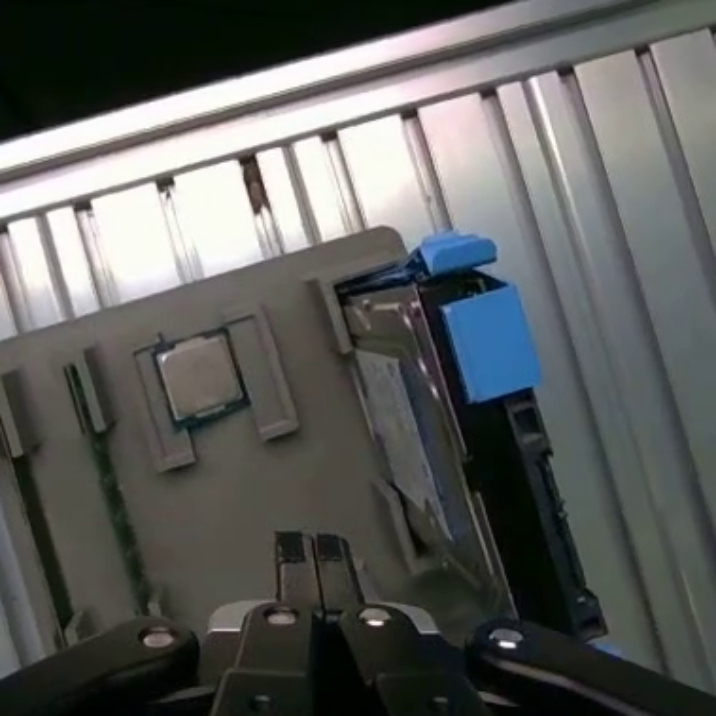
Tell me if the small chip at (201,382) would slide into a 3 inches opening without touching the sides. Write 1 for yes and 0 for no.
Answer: 1
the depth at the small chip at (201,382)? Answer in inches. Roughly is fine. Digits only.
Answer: 13
